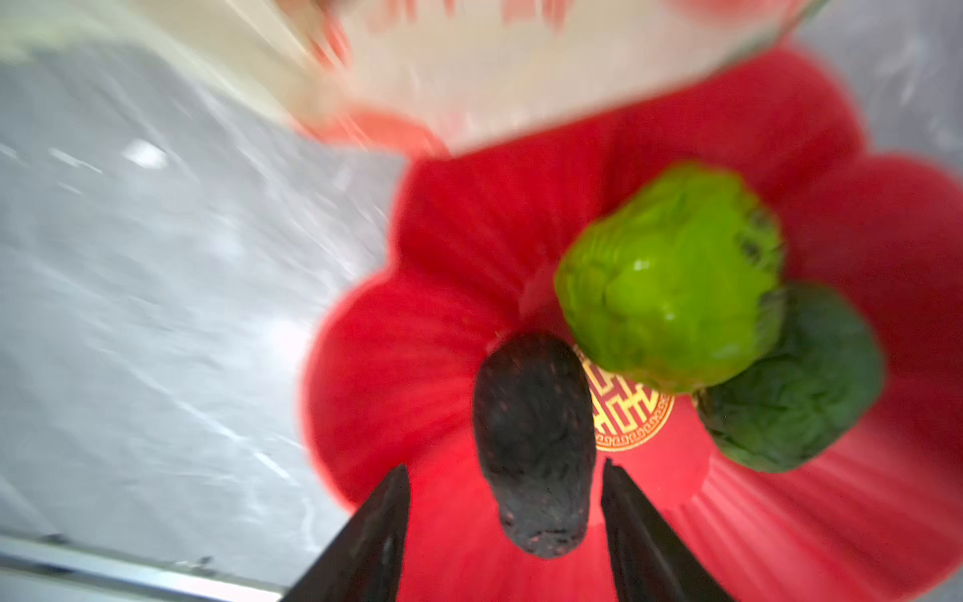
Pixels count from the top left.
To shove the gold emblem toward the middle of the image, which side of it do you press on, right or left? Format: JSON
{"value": "right"}
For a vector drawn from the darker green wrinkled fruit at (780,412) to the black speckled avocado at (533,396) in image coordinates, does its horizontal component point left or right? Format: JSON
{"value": "left"}
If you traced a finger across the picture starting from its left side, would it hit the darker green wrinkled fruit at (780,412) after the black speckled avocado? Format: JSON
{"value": "yes"}
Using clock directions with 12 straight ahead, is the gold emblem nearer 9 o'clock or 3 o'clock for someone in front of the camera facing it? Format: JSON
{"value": "9 o'clock"}
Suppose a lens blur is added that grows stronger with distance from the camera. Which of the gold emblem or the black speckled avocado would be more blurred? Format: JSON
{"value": "the gold emblem"}
